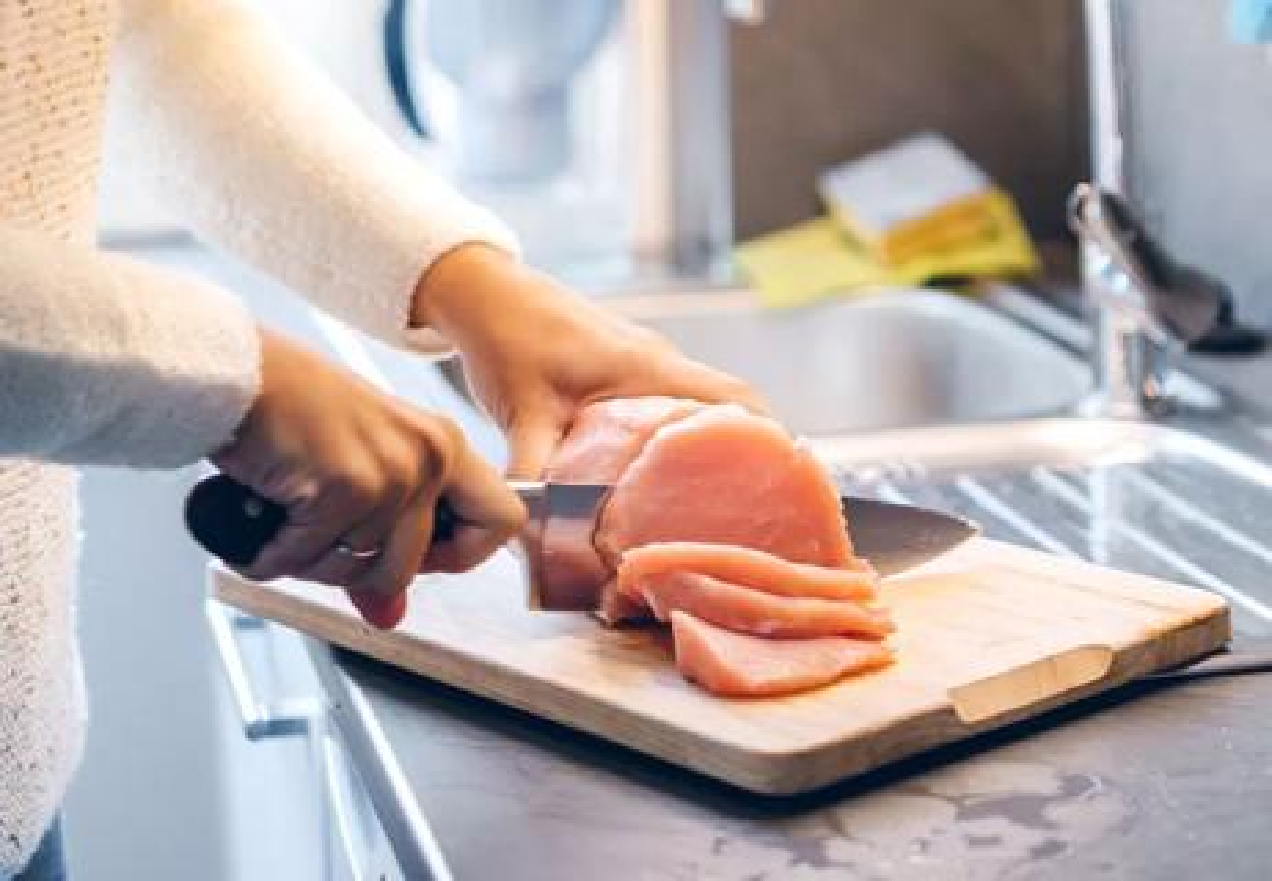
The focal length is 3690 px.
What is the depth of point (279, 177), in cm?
152.1
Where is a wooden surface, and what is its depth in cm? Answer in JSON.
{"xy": [808, 739], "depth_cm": 130.1}
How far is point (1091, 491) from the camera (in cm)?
169.9
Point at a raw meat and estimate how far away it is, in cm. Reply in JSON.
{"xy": [714, 546], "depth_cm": 140.8}
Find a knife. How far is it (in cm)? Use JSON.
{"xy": [565, 502], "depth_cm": 143.9}
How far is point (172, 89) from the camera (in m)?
1.531
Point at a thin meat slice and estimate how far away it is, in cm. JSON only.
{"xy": [744, 571], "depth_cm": 139.4}
